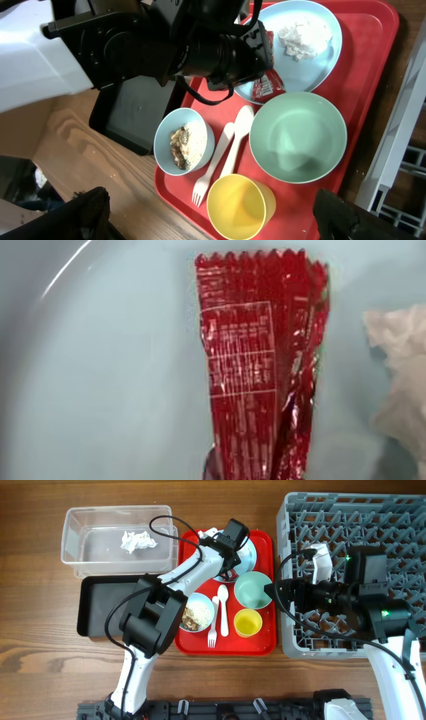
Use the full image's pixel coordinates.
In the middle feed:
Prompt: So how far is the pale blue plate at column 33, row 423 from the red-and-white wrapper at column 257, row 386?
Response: Approximately 4.9 cm.

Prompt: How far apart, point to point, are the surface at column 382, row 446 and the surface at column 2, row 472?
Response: Approximately 9.1 cm.

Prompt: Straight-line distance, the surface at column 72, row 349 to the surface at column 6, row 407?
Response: Approximately 1.9 cm.

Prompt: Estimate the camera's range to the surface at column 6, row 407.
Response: Approximately 9.1 cm.

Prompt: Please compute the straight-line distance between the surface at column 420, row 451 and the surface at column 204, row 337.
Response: Approximately 5.5 cm.

